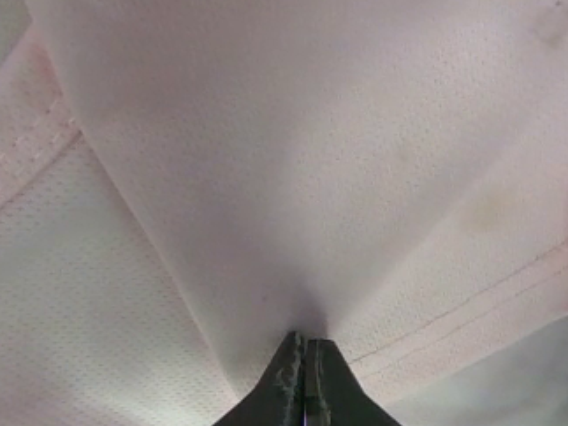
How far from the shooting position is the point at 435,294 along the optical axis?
15.7 centimetres

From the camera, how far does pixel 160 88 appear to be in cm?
10.8

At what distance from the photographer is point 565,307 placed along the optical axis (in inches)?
6.32

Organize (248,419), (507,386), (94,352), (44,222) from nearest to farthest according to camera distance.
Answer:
1. (248,419)
2. (44,222)
3. (94,352)
4. (507,386)

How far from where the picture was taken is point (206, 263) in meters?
0.13

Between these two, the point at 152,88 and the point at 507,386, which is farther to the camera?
the point at 507,386

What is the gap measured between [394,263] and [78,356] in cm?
6.7

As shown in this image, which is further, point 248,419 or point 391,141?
point 391,141

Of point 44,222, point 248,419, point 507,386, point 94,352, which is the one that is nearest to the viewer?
point 248,419

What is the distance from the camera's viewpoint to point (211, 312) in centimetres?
13.9

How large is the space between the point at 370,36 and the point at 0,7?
0.06 meters

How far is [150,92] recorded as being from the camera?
10.8cm

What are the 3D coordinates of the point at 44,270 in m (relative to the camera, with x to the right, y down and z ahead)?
(-0.041, 0.010, 0.122)

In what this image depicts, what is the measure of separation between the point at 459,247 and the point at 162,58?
7.9cm

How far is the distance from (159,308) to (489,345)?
8.1cm

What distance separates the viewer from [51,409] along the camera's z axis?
13.9cm

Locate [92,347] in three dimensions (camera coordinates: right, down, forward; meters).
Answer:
(-0.037, 0.026, 0.135)

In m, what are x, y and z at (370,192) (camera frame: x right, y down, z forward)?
(0.017, -0.004, 0.132)

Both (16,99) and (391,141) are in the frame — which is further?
(391,141)

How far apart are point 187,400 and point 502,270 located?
0.254 ft

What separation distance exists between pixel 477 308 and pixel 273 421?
82 millimetres

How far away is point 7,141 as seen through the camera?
10.5 centimetres

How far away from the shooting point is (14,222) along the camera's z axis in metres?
0.11
